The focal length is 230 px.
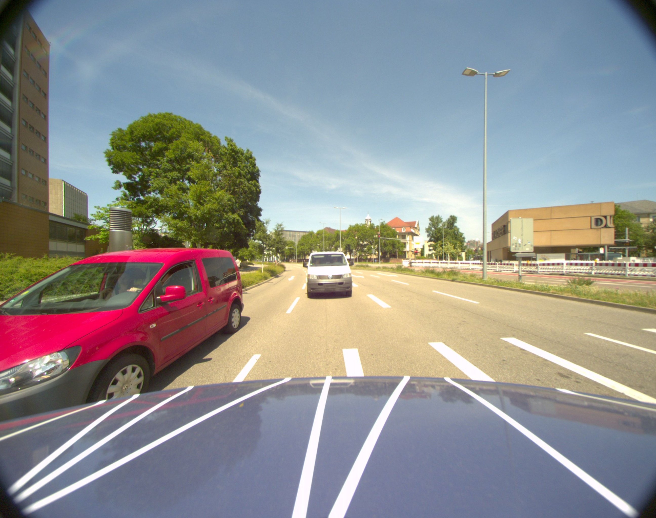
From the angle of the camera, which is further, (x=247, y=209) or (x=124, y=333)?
(x=247, y=209)

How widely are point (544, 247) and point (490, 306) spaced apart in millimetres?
31474

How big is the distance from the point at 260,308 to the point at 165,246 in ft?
112

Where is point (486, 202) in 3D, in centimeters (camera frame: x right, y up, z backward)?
(896, 336, -1317)

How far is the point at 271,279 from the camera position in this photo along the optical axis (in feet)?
64.4

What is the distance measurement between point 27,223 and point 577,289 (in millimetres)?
29868

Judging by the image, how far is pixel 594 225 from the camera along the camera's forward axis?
2606 centimetres

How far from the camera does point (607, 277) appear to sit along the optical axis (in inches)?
675

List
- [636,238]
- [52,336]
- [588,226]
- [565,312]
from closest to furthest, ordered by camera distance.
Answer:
[52,336], [565,312], [588,226], [636,238]

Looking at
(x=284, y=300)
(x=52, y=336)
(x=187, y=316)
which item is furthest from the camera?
(x=284, y=300)

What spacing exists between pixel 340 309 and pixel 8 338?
21.3ft

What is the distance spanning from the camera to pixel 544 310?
6.79 metres

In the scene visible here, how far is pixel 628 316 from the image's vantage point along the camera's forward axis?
590cm

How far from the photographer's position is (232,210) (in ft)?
90.4

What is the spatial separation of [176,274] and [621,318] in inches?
397

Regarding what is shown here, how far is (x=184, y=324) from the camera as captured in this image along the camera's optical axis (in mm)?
3279

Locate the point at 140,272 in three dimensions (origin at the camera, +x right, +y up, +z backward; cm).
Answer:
(-256, -15, -312)

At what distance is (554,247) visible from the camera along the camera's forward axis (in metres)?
30.4

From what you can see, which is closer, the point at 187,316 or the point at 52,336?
the point at 52,336

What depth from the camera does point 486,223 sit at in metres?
13.2

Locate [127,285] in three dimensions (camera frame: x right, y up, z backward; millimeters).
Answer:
(-3222, -386, -3687)

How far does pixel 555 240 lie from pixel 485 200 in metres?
22.9

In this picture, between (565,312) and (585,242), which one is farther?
(585,242)
